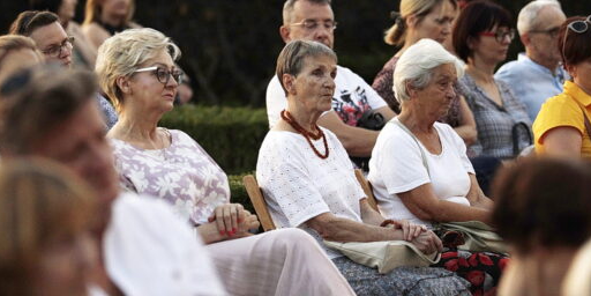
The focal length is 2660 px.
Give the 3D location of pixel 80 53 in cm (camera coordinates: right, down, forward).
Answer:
(-158, -69, 1957)

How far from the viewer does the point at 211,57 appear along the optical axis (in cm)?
3130

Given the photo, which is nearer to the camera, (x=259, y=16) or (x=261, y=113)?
(x=261, y=113)

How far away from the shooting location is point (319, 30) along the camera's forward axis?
1674 centimetres

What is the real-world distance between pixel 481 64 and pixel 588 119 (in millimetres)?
3132

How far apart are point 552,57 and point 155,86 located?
6.82 metres

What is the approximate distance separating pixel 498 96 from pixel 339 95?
1637mm

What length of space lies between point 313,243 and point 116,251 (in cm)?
459

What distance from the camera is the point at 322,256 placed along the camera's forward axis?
11679 millimetres

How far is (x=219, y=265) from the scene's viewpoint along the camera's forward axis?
11765 millimetres

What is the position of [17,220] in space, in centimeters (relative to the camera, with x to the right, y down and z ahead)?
(-61, 16, 583)

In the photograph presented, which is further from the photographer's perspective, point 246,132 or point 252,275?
point 246,132

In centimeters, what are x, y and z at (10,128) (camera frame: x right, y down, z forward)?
(-73, -5, 683)

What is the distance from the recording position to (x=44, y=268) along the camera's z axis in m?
5.95

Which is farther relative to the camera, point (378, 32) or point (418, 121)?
point (378, 32)

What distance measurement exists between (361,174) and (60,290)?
8.06m

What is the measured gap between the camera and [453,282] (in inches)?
500

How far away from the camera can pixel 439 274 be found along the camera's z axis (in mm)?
12795

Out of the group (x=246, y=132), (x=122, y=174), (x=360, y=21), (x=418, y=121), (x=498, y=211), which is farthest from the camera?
(x=360, y=21)

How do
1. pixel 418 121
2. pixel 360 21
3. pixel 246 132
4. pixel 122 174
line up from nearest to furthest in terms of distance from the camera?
1. pixel 122 174
2. pixel 418 121
3. pixel 246 132
4. pixel 360 21

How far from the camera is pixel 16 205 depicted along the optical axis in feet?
19.2

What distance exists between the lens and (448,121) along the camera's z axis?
16.2 metres

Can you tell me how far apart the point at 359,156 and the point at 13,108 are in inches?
356
